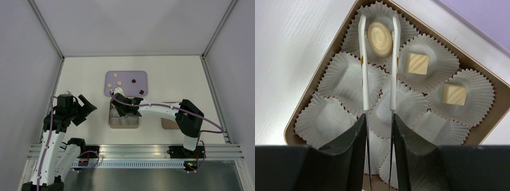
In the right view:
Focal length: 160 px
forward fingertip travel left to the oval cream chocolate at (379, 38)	0.081 m
